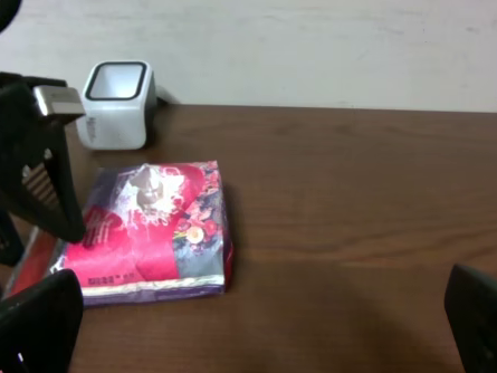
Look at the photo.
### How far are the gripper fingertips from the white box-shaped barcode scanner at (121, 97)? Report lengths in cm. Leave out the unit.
42.5

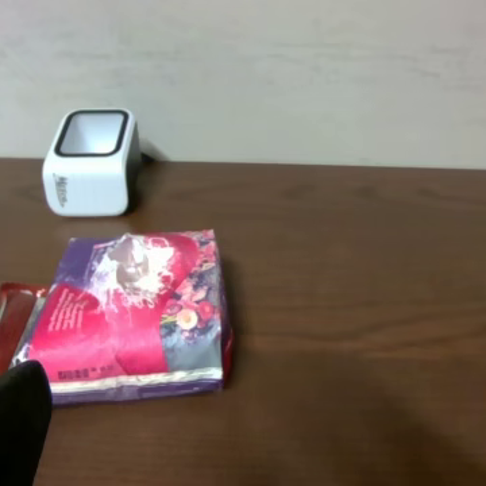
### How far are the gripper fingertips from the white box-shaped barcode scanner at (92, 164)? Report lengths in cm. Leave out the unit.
41.1

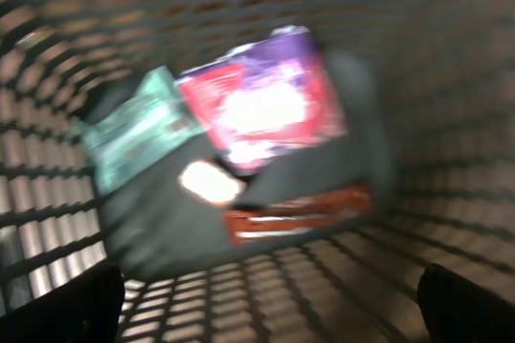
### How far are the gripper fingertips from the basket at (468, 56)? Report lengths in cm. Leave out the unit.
26.5

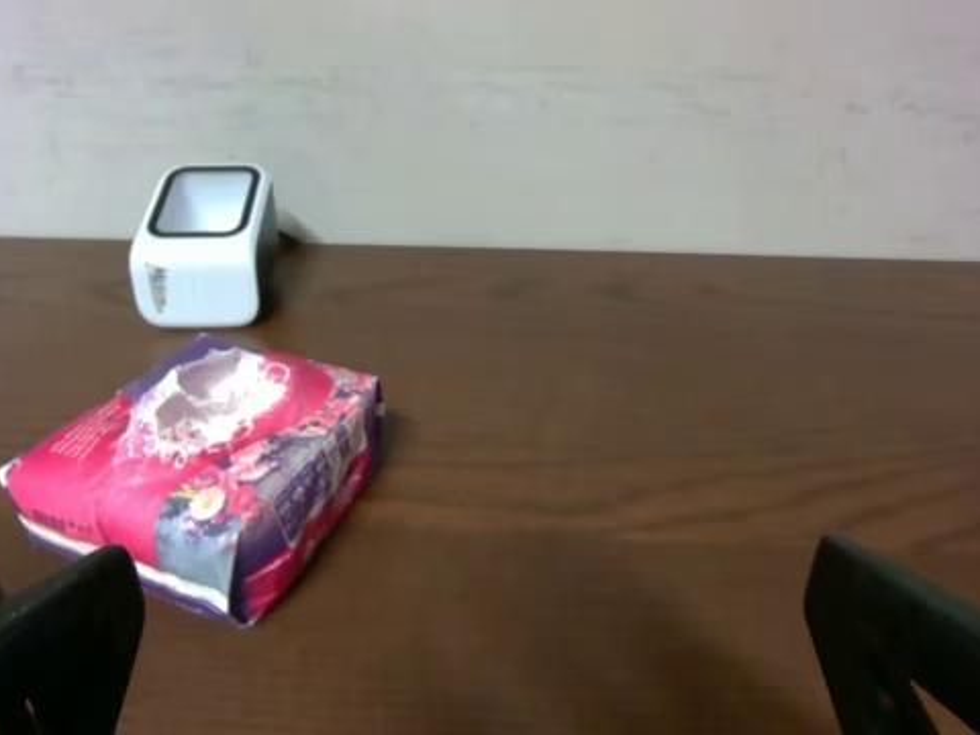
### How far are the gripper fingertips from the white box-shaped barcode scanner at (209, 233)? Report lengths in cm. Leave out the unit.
42.4

